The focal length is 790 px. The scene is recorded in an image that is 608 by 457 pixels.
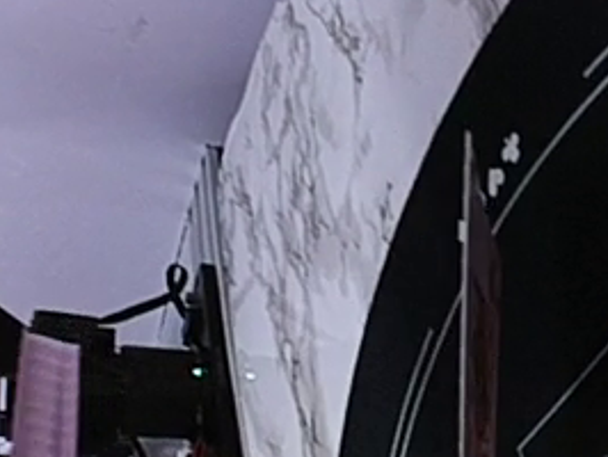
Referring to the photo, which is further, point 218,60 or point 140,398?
point 218,60

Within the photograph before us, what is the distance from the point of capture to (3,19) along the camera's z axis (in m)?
0.564

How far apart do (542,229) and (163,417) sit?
15.11 inches

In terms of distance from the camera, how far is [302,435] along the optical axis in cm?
36.4

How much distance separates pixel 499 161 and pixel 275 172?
24.6cm

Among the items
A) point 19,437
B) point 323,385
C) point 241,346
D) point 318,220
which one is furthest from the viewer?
point 241,346

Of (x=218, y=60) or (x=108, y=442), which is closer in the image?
(x=108, y=442)

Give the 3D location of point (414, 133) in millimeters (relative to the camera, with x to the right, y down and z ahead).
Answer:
(40, -34, 278)

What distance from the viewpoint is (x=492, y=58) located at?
226 millimetres

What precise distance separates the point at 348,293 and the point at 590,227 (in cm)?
16.0

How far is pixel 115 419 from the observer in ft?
1.656

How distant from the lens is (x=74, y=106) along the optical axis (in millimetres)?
634

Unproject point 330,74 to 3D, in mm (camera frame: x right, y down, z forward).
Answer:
(12, -75, 379)

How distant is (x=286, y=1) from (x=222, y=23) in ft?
0.396

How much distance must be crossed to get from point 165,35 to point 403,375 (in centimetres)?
41.0

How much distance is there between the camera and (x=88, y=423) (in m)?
0.478

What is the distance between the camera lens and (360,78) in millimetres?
340

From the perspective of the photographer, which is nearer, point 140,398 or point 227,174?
point 140,398

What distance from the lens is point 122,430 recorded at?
20.27 inches

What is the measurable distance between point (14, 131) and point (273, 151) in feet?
0.977

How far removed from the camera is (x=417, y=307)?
259mm

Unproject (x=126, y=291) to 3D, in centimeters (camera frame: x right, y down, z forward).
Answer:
(-18.6, 6.8, 81.6)

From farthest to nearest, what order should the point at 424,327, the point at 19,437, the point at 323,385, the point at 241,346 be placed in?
the point at 241,346, the point at 323,385, the point at 424,327, the point at 19,437
